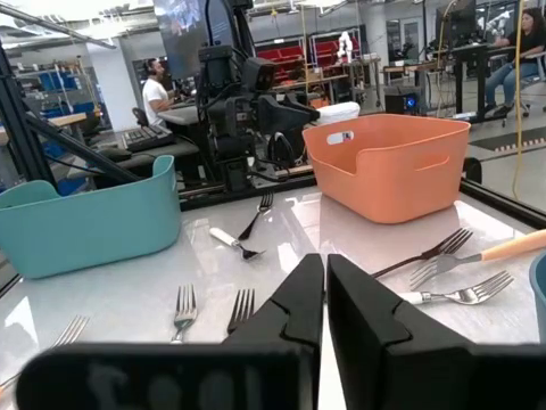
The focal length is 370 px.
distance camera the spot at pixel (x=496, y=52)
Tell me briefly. 393 centimetres.
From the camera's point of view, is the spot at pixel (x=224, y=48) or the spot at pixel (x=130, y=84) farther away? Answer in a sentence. That would be the spot at pixel (x=130, y=84).
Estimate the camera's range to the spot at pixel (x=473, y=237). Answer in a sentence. Its depth is about 45 centimetres.
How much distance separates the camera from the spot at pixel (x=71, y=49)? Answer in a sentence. Its depth is about 410 centimetres.
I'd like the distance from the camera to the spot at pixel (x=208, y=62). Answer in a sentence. I'd say 62 centimetres.
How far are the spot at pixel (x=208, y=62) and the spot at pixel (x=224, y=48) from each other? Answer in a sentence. I get 3 centimetres.
